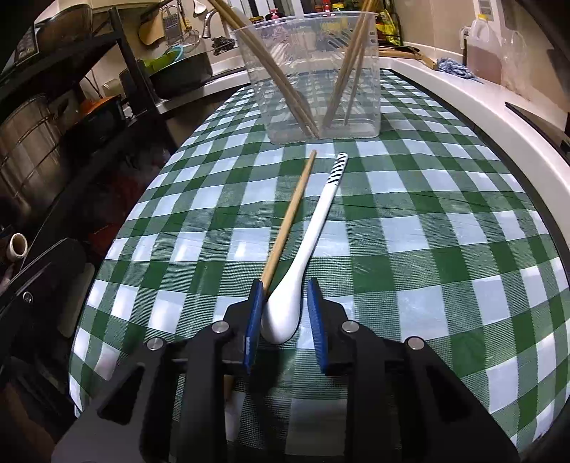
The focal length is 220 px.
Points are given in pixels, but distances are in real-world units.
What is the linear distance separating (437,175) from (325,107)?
140 mm

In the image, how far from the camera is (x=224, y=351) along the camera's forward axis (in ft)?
0.221

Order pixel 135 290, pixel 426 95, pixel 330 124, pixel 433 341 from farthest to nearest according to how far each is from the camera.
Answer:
pixel 426 95, pixel 330 124, pixel 135 290, pixel 433 341

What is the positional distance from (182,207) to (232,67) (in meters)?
1.157

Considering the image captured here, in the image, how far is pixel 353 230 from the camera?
0.149 meters

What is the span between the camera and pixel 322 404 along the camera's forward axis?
83 mm

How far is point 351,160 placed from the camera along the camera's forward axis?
202 mm

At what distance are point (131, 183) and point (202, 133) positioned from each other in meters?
0.487

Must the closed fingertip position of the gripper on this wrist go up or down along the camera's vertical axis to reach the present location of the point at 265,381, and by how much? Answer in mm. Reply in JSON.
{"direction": "down", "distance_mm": 42}

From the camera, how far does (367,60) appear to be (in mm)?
162

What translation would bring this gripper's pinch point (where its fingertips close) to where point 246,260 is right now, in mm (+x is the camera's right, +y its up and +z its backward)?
(-28, 17, -23)

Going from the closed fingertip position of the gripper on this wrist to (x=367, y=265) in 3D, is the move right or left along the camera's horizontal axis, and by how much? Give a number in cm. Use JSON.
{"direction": "right", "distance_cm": 5.1}

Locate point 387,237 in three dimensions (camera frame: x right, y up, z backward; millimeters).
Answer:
(71, -3, -140)

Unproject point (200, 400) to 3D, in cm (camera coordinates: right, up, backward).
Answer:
(-2.3, -4.5, -4.3)

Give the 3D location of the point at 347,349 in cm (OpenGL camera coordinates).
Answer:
(2.2, -4.1, -6.8)

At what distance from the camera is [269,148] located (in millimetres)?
250

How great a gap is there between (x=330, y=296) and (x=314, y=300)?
2.7 cm

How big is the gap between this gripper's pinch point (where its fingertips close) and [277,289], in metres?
0.009

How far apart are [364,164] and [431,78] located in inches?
12.64

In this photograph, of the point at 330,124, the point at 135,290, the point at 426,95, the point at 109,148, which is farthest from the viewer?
the point at 109,148

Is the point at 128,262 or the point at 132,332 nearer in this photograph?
the point at 132,332

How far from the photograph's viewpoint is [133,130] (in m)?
0.542

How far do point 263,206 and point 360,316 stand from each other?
118 millimetres

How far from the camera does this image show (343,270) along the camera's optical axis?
13.2 cm

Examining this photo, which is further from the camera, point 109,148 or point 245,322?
point 109,148

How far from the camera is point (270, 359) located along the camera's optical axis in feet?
0.343

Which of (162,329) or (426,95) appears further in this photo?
(426,95)
